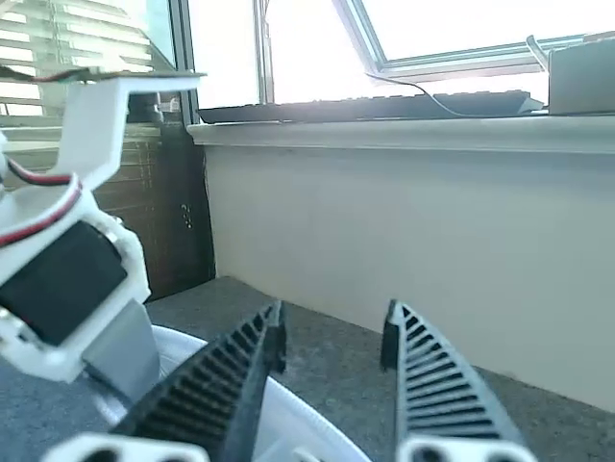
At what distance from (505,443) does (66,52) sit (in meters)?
0.739

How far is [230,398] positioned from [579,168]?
41.9 cm

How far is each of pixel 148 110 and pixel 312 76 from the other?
29.6 centimetres

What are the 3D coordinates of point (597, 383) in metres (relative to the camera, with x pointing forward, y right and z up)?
(0.423, 0.270, -0.148)

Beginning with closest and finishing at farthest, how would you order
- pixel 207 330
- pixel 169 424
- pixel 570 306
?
1. pixel 169 424
2. pixel 570 306
3. pixel 207 330

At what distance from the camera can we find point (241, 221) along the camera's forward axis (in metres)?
0.765

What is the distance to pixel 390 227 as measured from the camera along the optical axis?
55.3cm

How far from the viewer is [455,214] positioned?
492 millimetres

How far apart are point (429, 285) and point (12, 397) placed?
0.479 m

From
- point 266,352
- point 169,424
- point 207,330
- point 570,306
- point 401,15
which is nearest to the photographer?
point 169,424

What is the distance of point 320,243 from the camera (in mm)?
641

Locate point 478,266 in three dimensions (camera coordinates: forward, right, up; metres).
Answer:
(0.484, 0.176, -0.039)

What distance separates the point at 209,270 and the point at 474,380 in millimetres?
790

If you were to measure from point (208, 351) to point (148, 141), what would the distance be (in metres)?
0.702

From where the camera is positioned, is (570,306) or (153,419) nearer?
(153,419)

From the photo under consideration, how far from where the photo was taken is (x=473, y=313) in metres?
0.496

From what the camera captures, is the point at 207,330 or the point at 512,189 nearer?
the point at 512,189

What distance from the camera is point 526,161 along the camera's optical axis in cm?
43.5

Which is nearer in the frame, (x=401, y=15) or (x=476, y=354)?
(x=476, y=354)

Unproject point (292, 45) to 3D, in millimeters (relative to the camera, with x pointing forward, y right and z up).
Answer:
(783, -49, 334)

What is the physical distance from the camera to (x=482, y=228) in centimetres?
47.3

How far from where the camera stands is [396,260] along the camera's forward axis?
55.5 cm

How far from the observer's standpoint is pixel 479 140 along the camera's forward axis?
452 mm
